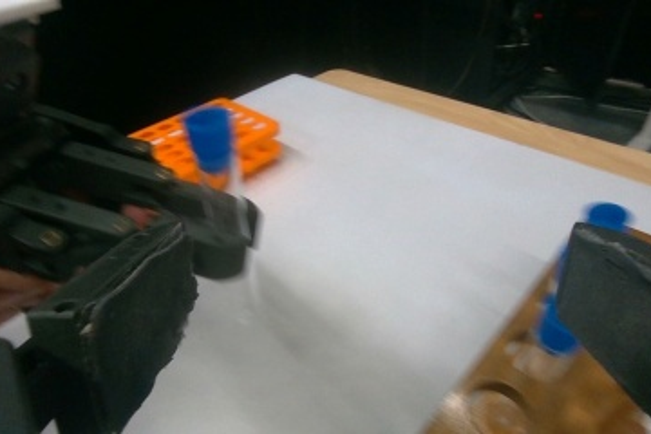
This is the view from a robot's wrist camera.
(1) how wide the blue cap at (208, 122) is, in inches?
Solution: 0.5 inches
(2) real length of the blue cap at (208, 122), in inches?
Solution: 0.8 inches
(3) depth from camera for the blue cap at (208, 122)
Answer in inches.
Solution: 5.0 inches
